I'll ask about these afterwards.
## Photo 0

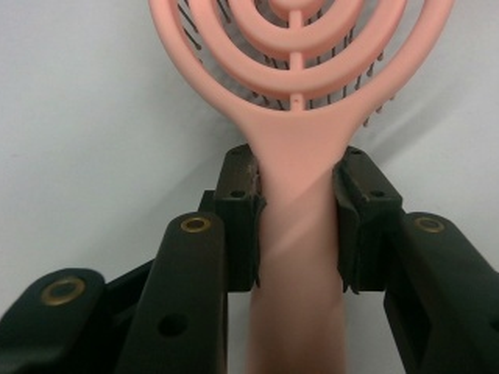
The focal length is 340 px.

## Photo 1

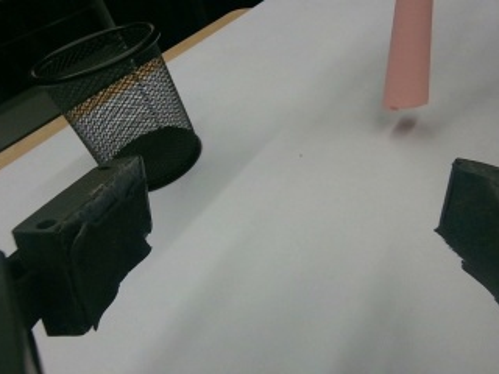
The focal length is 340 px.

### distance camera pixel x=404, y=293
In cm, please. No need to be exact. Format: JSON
{"answer_cm": 16}

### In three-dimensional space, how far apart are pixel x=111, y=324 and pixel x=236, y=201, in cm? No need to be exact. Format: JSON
{"answer_cm": 10}

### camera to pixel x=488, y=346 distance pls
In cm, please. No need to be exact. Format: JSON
{"answer_cm": 13}

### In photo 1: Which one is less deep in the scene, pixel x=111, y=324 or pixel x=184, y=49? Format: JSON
{"answer": "pixel x=111, y=324"}

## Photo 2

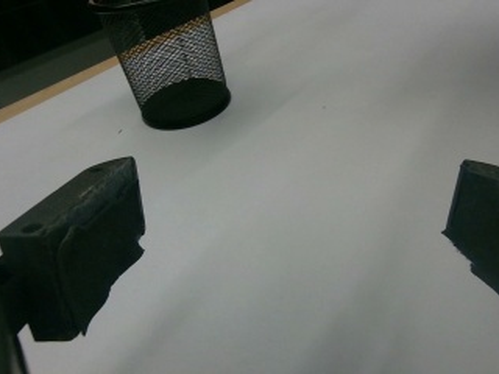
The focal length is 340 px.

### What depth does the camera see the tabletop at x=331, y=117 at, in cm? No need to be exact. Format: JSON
{"answer_cm": 26}

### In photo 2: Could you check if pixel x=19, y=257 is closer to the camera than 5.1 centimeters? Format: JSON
{"answer": false}

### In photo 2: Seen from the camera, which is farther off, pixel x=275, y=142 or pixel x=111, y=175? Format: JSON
{"answer": "pixel x=275, y=142"}

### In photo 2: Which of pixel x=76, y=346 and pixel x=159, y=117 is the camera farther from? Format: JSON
{"answer": "pixel x=159, y=117"}

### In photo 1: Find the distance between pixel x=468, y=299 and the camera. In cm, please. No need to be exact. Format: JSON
{"answer_cm": 15}

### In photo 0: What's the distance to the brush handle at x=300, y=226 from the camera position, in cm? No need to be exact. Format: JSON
{"answer_cm": 8}

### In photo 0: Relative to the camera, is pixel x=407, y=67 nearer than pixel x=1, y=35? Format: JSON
{"answer": true}

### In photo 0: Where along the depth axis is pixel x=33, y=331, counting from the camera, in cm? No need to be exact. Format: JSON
{"answer_cm": 5}

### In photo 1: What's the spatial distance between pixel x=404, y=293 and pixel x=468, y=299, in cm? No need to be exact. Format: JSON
{"answer_cm": 3}

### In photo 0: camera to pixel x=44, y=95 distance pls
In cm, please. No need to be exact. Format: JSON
{"answer_cm": 13}

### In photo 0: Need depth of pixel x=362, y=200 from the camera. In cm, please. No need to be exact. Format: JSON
{"answer_cm": 7}

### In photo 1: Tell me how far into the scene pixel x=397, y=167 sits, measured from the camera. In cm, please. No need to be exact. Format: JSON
{"answer_cm": 22}

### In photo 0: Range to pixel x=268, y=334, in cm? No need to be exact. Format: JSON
{"answer_cm": 8}

